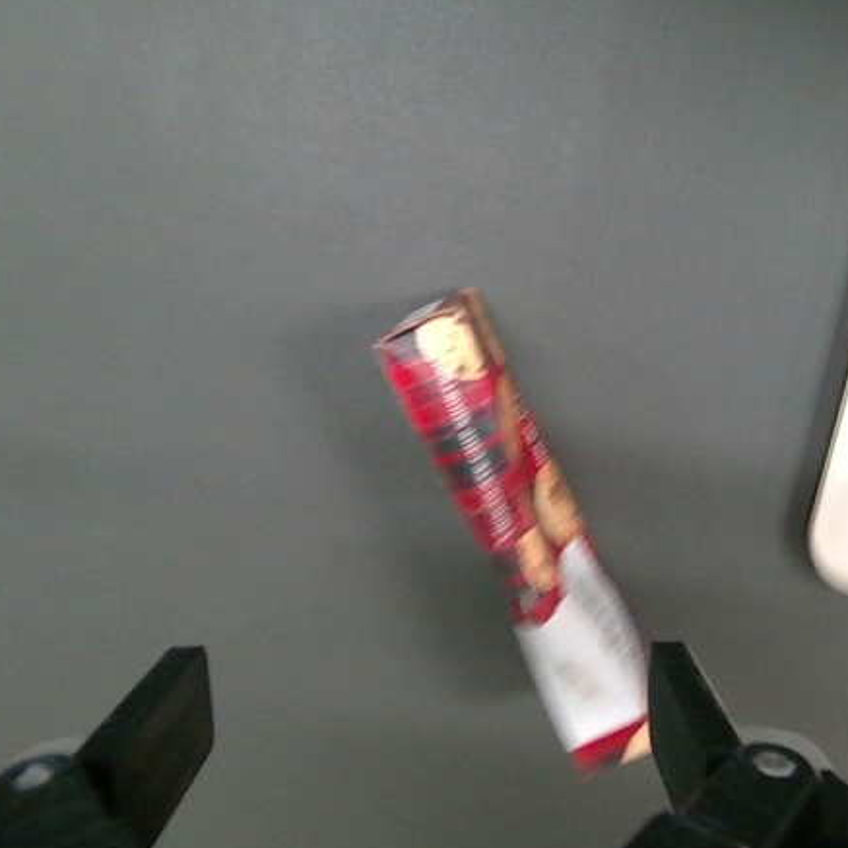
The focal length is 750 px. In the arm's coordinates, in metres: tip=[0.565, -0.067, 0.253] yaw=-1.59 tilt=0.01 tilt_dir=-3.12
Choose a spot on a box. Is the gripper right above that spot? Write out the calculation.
Box: pixel (501, 515)
Spot straight below the gripper: (449, 457)
Gap right in the picture ≈ 0.023 m
Gap up in the picture ≈ -0.027 m
Picture right, in the arm's axes = (cos(yaw), sin(yaw)) = (cos(-1.59), sin(-1.59)) = (-0.019, -1.000)
Picture up, in the arm's axes = (-sin(yaw), cos(yaw)) = (1.000, -0.019)
Move = gap right × picture right + gap up × picture up = 0.023 × (-0.019, -1.000) + (-0.027) × (1.000, -0.019) = (-0.027, -0.022) m
New position = tip + move = (0.565, -0.067) + (-0.027, -0.022) = (0.538, -0.089) m
Length of the move = √((-0.027)² + (-0.022)²) = 0.035 m
Lined up (within 0.02 m)? 0.035 ≥ 0.02, so no
